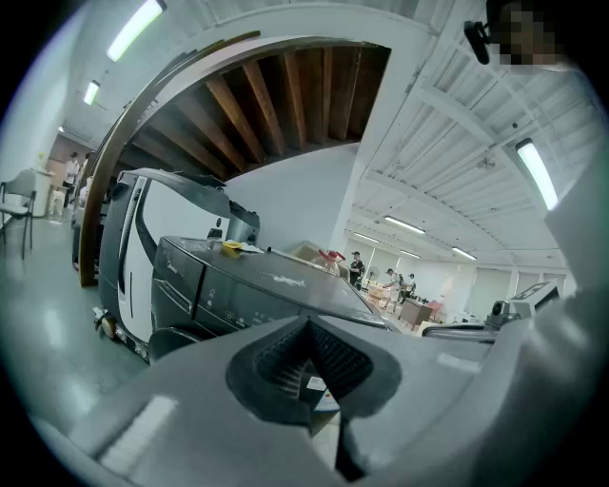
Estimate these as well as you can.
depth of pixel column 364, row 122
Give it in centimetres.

around 117.7 centimetres

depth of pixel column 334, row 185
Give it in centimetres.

around 153.8 centimetres

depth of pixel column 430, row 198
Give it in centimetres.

around 212.0 centimetres

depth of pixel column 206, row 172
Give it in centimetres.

around 143.6 centimetres

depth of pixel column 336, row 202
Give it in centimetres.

around 153.9 centimetres

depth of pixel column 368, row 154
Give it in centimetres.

around 153.7 centimetres

